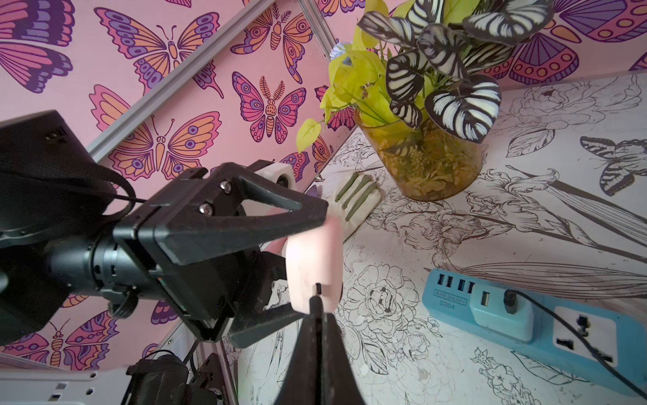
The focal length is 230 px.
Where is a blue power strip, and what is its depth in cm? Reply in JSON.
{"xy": [450, 287], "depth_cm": 26.3}
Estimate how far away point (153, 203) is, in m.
0.12
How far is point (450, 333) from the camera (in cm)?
26.2
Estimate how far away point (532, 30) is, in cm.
15.0
